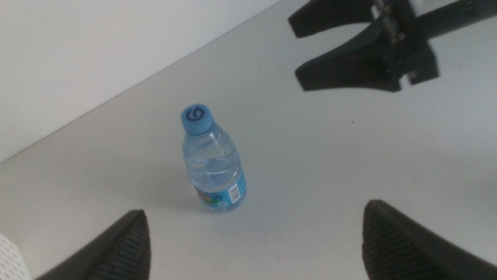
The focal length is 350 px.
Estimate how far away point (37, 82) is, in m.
0.550
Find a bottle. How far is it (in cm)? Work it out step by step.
Pixel: (211, 159)
Edge pixels: (185, 165), (235, 147)
Size in pixels = √((235 - 185)² + (165 - 147)²) = 53 px
True size ≈ 5.9 cm
Depth = focal length · true size / size in pixels = 350 · 5.9 / 53 = 39.0 cm
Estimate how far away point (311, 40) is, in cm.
67.5
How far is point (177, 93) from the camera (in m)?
0.633
